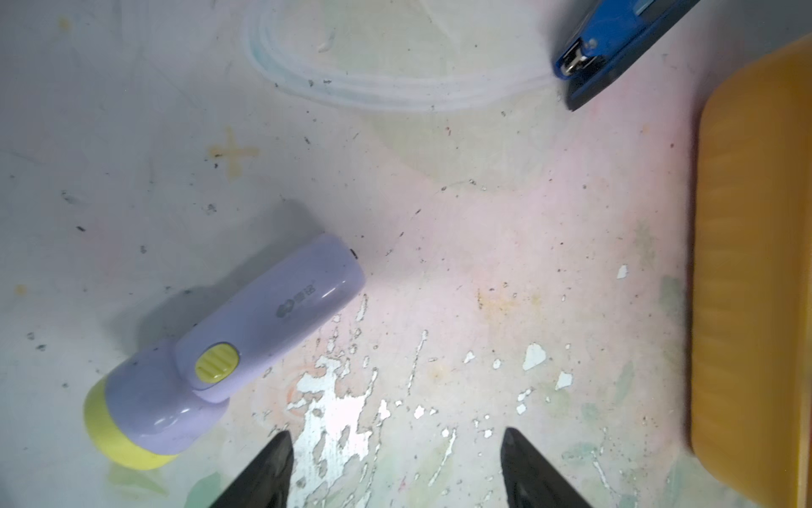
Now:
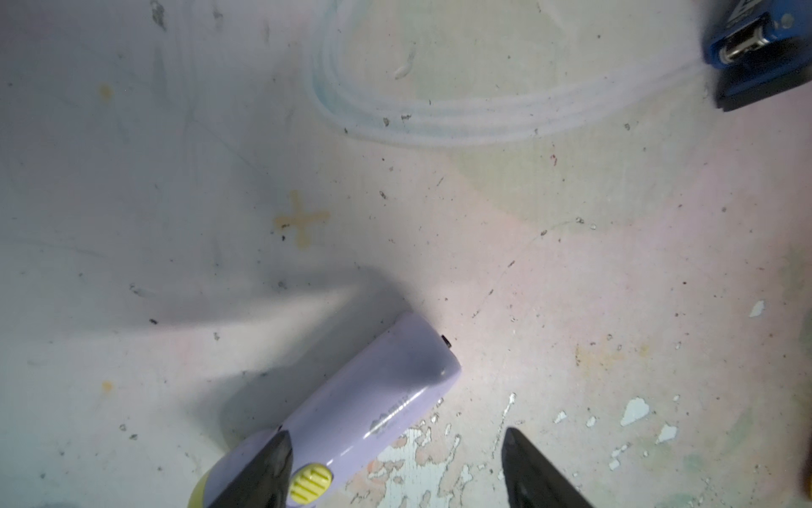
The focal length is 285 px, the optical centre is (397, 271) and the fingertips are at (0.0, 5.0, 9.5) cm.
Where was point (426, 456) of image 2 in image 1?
[345, 388]
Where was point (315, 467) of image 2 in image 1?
[224, 346]
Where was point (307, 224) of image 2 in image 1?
[238, 156]
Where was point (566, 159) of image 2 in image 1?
[458, 132]
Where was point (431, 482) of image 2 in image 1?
[350, 417]
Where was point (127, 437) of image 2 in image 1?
[34, 347]
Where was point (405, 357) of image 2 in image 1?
[316, 260]
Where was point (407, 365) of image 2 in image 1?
[317, 267]
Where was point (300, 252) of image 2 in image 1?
[231, 180]
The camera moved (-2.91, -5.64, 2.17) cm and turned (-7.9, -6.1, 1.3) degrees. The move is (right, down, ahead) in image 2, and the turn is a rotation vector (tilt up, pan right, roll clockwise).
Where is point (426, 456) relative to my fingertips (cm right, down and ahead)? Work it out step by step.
In image 1: (345, 388)
Lens distortion: small
Corrected for the turn = (345, 388) rotated by (7.9, 6.1, -1.3) degrees = (380, 344)
Disparity in y = 344 - 456 = -112 px
Pixels from centre = 344 - 271 = 73 px
Depth = (focal length * move down - pixels from centre * move ahead) / disparity = (285 * (-5.64) - 73 * 2.17) / (-112) = (-1607.4 - 158.41) / (-112) = -1765.81 / (-112) = 15.8 cm
Right of the camera ≈ 1.6 cm
Down from the camera ≈ 9.6 cm
From the fingertips = (right, down, depth) - fingertips = (1.6, 9.6, 15.8) - (0.0, 5.0, 9.5) = (1.6, 4.6, 6.3) cm
If I closed now, would that point be between the fingertips? no
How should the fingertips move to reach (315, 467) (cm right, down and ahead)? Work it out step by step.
In image 1: (224, 346)
Lens distortion: small
Corrected for the turn = (224, 346) rotated by (7.9, 6.1, -1.3) degrees = (268, 306)
Disparity in y = 306 - 467 = -161 px
Pixels from centre = 306 - 271 = 35 px
Depth = (focal length * move down - pixels from centre * move ahead) / disparity = (285 * (-5.64) - 35 * 2.17) / (-161) = (-1607.4 - 75.95) / (-161) = -1683.35 / (-161) = 10.5 cm
Right of the camera ≈ -3.0 cm
Down from the camera ≈ 6.8 cm
From the fingertips = (right, down, depth) - fingertips = (-3.0, 6.8, 10.5) - (0.0, 5.0, 9.5) = (-3.0, 1.8, 1.0) cm
If I closed now, would that point be between the fingertips? no
